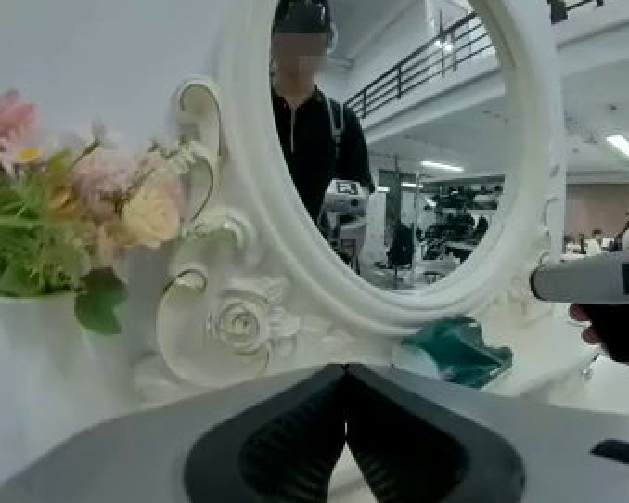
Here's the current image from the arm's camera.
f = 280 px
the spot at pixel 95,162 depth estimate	0.13 m
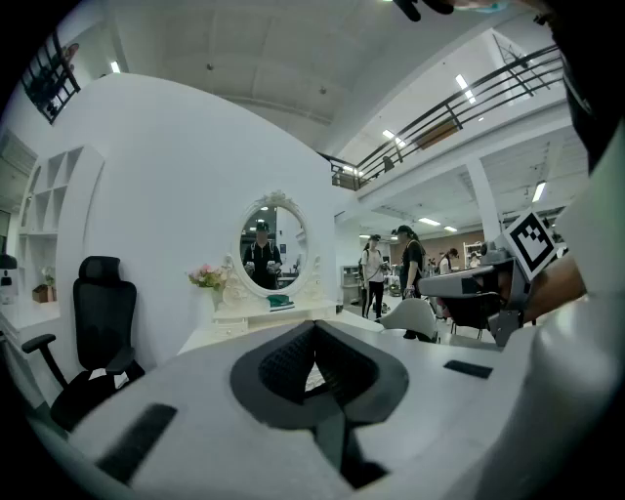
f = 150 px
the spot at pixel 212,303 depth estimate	0.70 m
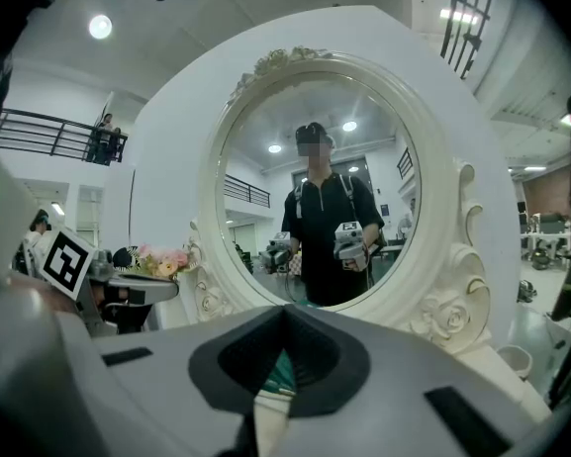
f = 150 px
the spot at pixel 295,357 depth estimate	0.08 m
